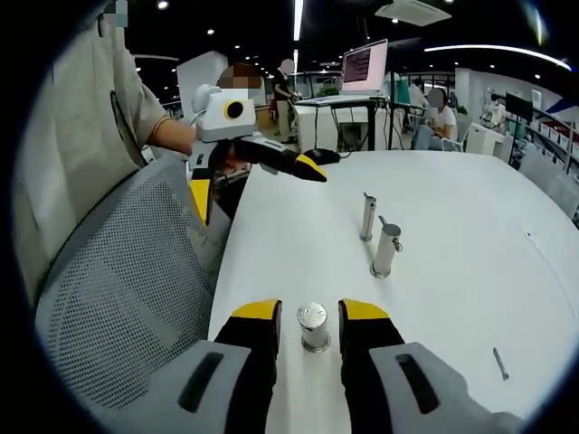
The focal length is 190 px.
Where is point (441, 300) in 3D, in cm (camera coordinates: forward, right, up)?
(15.6, 15.4, -9.2)

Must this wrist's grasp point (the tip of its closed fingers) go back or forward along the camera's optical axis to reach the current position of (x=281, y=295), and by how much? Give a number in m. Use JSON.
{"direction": "forward", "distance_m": 0.071}

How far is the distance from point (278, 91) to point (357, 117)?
2.036m

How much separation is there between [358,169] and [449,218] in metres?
0.249

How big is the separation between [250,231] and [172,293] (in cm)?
15.5

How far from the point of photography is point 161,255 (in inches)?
7.16

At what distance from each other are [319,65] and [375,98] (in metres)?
5.425

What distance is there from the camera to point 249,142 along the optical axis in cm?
23.6

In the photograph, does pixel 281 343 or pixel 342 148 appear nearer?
pixel 281 343

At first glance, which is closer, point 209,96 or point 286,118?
point 209,96

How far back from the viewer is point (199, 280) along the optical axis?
0.222 m

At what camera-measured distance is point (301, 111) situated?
2.046 meters

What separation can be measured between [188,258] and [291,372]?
0.188 meters

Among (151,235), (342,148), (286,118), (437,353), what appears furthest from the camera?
(286,118)

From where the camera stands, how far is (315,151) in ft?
1.591

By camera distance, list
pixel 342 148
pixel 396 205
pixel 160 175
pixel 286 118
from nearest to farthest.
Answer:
pixel 160 175, pixel 396 205, pixel 342 148, pixel 286 118

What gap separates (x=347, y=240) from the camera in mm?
256

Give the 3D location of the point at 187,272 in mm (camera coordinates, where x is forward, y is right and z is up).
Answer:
(208, -149, -71)

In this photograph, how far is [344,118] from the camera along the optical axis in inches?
72.74

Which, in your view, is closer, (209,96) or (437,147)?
(209,96)

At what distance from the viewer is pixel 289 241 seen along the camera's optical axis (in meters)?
0.265

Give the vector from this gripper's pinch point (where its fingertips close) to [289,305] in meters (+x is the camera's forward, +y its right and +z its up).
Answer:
(0.059, -0.017, -0.030)

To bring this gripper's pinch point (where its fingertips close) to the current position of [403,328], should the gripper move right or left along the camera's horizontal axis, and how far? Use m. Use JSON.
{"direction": "right", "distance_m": 0.094}

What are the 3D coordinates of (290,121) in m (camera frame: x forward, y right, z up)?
(3.678, -0.246, 2.034)

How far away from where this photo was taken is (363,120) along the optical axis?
1.803 metres

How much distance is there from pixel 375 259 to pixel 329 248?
0.223ft

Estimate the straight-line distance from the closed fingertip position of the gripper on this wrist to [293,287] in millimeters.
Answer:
81
